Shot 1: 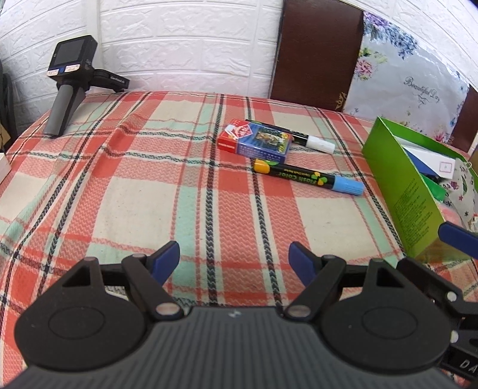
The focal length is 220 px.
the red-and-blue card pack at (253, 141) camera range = 268 millimetres
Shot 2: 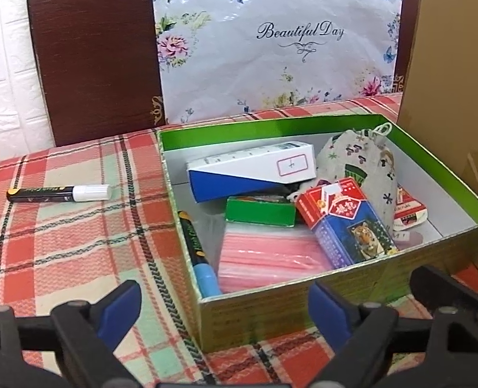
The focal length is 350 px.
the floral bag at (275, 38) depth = 510 millimetres
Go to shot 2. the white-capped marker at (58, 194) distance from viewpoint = 348 millimetres
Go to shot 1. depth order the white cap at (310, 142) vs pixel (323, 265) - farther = the white cap at (310, 142)
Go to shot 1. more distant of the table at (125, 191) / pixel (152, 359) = the table at (125, 191)
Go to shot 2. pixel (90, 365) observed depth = 62 millimetres
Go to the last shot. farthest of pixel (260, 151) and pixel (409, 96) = pixel (409, 96)
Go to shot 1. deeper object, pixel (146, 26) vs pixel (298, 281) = pixel (146, 26)
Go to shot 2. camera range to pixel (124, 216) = 336 millimetres
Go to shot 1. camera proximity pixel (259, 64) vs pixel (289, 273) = pixel (289, 273)
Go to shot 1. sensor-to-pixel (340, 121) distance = 389 millimetres
